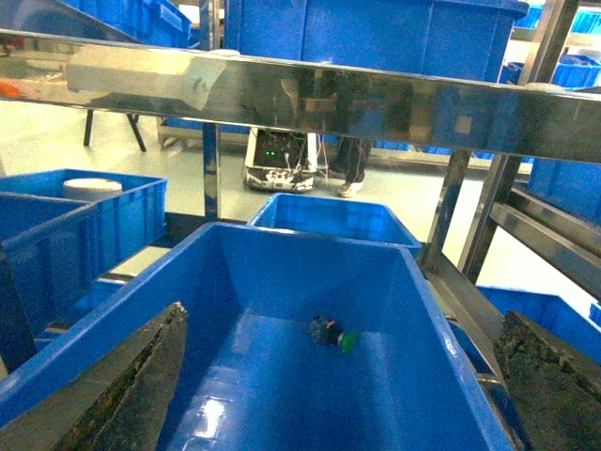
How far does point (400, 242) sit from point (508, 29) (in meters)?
0.429

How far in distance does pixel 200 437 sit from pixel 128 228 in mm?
594

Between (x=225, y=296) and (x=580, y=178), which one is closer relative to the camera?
(x=225, y=296)

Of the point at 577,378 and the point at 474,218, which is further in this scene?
the point at 474,218

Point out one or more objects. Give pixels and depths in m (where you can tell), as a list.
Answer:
- green button (348,343): 0.615 m
- steel crossbar (309,94)

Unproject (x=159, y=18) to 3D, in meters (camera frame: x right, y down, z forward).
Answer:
(-0.305, -0.435, 0.760)

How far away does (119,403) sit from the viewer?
0.070 meters

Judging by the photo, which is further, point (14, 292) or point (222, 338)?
point (222, 338)

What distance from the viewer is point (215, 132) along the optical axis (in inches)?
38.27

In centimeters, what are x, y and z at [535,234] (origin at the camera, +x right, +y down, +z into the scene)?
(47.5, 0.7, 77.9)

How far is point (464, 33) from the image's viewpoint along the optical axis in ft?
1.848

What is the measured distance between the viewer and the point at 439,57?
570 mm

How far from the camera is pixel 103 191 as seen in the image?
0.996 metres

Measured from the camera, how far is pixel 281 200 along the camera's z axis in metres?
1.075

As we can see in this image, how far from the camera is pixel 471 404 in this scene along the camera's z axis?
0.942 ft

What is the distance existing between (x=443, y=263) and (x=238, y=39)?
30.21 inches

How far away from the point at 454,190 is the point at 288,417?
2.446 ft

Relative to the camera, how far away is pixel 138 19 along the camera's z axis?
2.328ft
